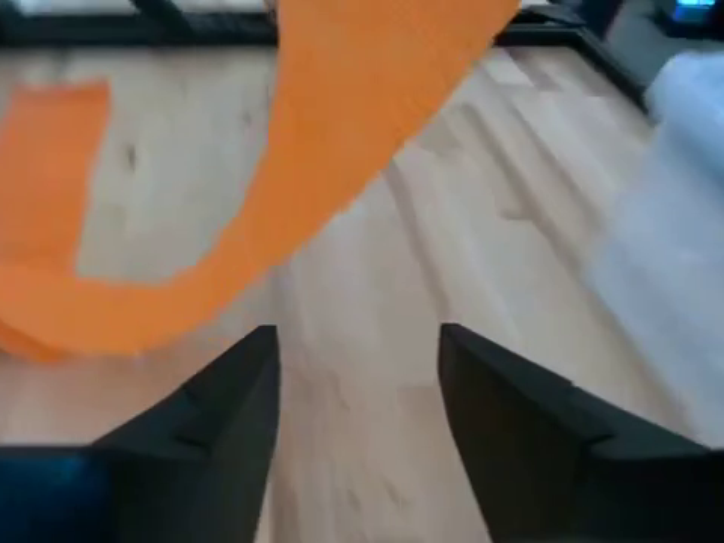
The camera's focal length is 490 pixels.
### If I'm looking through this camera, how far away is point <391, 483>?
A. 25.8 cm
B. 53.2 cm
A

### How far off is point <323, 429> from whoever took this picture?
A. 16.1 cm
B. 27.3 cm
B

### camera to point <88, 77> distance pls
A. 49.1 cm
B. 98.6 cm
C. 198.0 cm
A

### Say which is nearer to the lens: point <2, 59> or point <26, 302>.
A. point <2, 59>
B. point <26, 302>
B

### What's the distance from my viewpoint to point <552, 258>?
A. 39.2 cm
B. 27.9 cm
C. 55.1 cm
A

